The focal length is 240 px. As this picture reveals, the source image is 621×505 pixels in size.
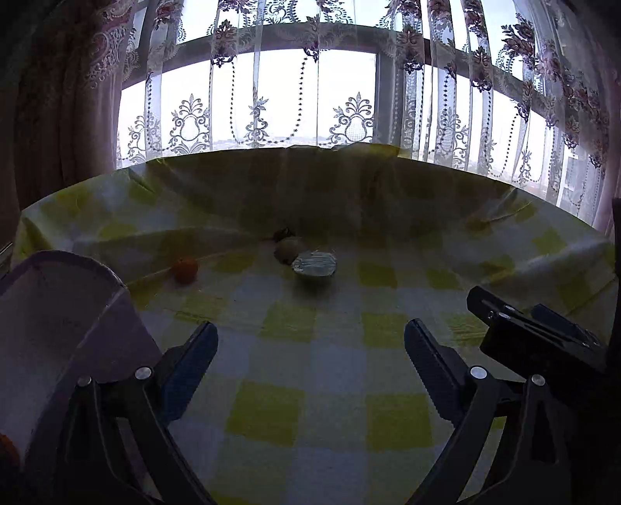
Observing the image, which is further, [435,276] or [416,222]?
[416,222]

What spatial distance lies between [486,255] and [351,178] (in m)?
0.291

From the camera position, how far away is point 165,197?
15.27 inches

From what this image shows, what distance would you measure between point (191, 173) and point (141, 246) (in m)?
0.190

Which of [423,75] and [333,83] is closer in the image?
[423,75]

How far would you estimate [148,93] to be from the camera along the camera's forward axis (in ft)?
1.231

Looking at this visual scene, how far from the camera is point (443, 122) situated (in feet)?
1.337

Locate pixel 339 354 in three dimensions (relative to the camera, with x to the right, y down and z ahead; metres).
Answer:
(0.027, 0.097, 0.227)

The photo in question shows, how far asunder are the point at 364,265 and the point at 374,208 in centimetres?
13.5

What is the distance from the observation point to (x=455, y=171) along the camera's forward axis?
0.409 metres

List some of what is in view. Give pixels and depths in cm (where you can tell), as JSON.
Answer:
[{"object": "orange", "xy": [185, 269], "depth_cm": 31.1}, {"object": "purple box", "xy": [58, 319]}, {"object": "foil-topped cup", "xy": [314, 264], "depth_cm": 31.5}, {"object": "round fruit", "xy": [288, 249], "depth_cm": 37.4}]

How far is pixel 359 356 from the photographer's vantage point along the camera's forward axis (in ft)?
0.737

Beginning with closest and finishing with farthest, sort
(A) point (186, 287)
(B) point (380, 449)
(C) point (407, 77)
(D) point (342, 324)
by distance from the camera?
(B) point (380, 449), (D) point (342, 324), (A) point (186, 287), (C) point (407, 77)

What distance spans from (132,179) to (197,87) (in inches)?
10.04

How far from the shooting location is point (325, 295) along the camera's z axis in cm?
31.1

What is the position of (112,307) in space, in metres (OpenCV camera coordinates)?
(-0.117, 0.029, 0.102)

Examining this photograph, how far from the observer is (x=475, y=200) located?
413 mm

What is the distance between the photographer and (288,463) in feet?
0.423
